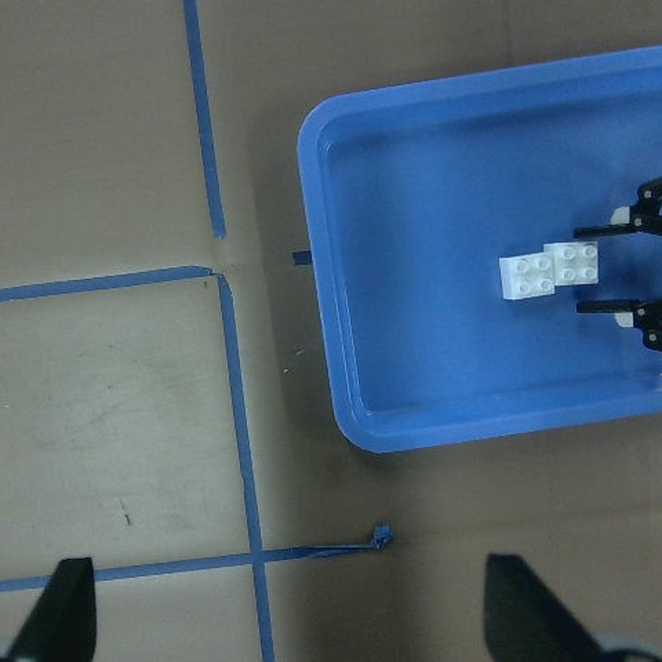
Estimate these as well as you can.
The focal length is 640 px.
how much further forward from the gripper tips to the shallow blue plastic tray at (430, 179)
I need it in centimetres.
The shallow blue plastic tray at (430, 179) is 34.7 centimetres ahead.
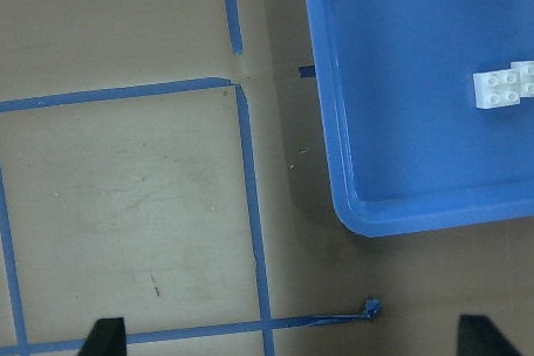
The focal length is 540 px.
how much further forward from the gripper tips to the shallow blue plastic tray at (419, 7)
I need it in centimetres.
The shallow blue plastic tray at (419, 7) is 35.0 centimetres ahead.
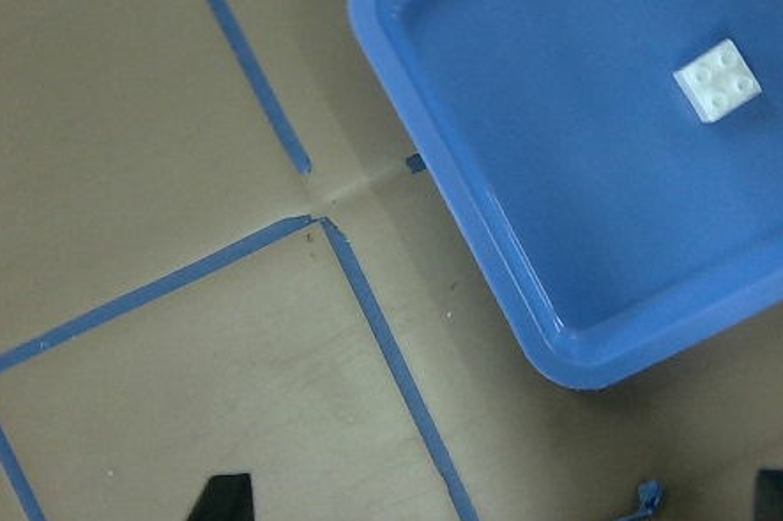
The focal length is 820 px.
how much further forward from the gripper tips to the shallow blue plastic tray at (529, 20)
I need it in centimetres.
The shallow blue plastic tray at (529, 20) is 32.2 centimetres ahead.
